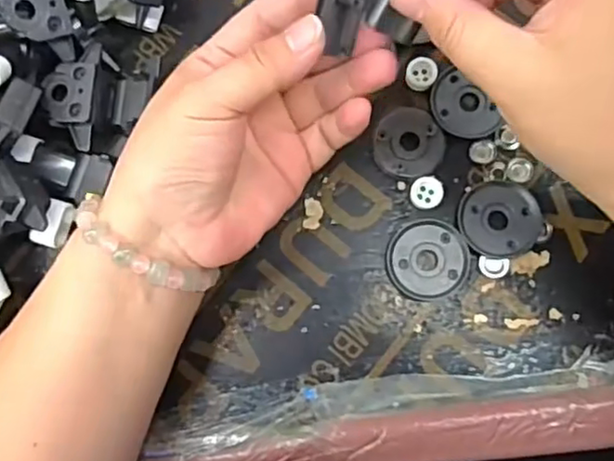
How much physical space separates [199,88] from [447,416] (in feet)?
0.691

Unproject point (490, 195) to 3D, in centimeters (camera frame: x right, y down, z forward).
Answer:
(10.1, -1.9, 35.2)

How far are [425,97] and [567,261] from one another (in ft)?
0.391

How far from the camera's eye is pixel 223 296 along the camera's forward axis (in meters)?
0.356

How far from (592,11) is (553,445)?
219 mm

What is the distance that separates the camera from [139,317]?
0.281 m

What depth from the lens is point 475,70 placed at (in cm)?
23.6

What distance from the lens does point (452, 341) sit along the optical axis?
0.347 metres

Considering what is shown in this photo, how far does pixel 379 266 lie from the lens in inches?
13.92

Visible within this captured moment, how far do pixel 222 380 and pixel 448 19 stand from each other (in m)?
0.221

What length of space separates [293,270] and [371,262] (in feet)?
0.143

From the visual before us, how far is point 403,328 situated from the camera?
0.349m

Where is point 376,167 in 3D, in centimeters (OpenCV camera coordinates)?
(3.9, -3.5, 36.1)

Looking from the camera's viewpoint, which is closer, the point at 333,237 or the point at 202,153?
the point at 202,153

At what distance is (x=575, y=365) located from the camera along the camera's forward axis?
34.1cm

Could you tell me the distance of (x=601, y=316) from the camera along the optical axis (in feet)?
1.136

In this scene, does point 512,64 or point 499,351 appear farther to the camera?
point 499,351

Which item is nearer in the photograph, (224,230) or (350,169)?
(224,230)

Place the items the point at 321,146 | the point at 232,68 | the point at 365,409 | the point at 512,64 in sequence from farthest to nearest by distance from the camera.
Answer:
1. the point at 365,409
2. the point at 321,146
3. the point at 232,68
4. the point at 512,64

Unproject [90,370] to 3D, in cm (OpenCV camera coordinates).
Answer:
(-9.5, 6.1, 27.8)

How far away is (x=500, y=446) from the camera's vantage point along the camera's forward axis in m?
0.332

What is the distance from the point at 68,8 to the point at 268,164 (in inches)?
5.75

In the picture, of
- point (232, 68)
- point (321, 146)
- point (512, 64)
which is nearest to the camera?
point (512, 64)
